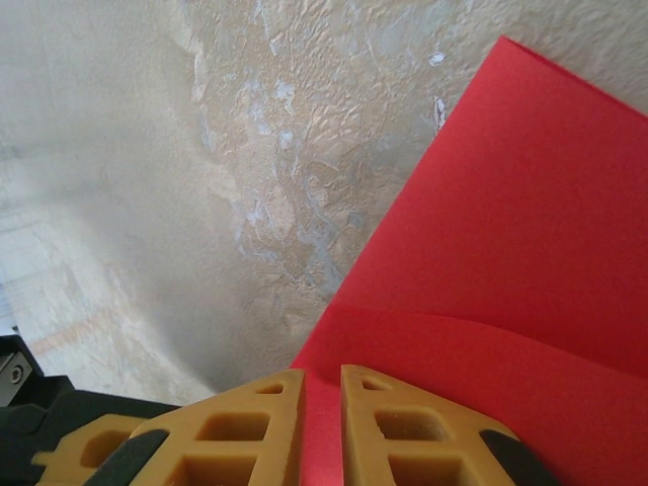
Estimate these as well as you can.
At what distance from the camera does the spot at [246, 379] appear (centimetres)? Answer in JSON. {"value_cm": 14.0}
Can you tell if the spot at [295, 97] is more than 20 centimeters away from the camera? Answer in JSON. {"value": false}
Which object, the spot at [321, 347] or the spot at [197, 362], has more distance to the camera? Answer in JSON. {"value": "spot at [197, 362]"}
